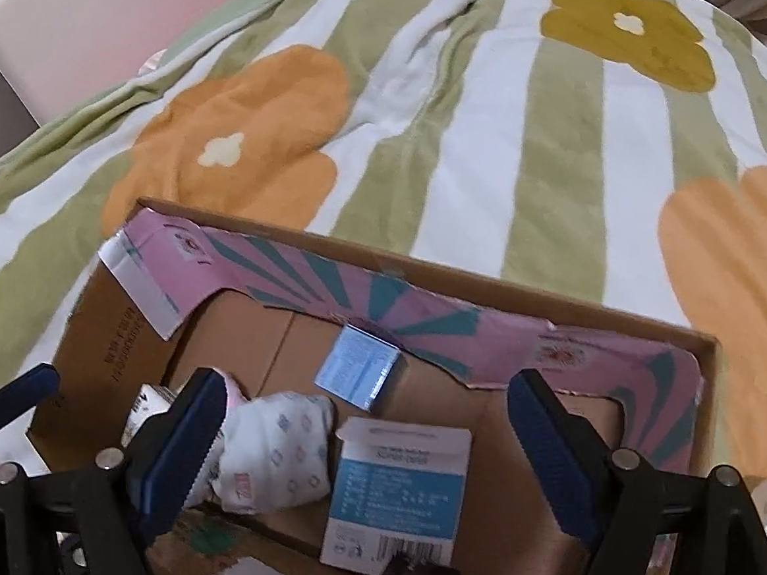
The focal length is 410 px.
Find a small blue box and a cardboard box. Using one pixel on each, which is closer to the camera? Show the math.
Small blue box: pixel (357, 369), depth ~ 20.6 cm
Cardboard box: pixel (518, 565), depth ~ 15.8 cm
Comparison: 15.8 < 20.6
Closer to the camera: cardboard box
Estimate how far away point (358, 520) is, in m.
0.175
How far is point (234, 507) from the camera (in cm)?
17.7
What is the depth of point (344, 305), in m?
0.215
